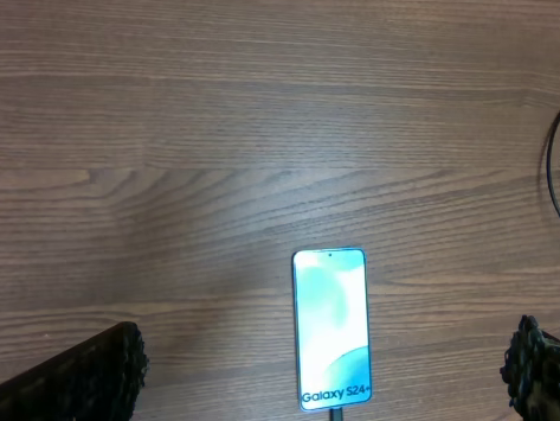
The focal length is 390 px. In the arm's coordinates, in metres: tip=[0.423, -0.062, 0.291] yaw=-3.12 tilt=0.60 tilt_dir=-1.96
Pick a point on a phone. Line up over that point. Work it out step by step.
Phone: at (335, 383)
Spot straight below the gripper: (251, 268)
Gap right in the image ~ 0.086 m
Gap up in the image ~ -0.115 m
Image right, in the arm's axes = (cos(yaw), sin(yaw)) = (cos(-3.12), sin(-3.12)) = (-1.000, -0.022)
Image up, in the arm's axes = (-sin(yaw), cos(yaw)) = (0.022, -1.000)
Move = gap right * image right + gap up * image up = 0.086 * (-1.000, -0.022) + (-0.115) * (0.022, -1.000) = (-0.089, 0.113) m
Target = tip + move = (0.423, -0.062) + (-0.089, 0.113) = (0.334, 0.051) m
Length of the move = sqrt((-0.089)**2 + 0.113**2) = 0.144 m
Lined up before the move (within 0.02 m)? 0.144 >= 0.02, so no
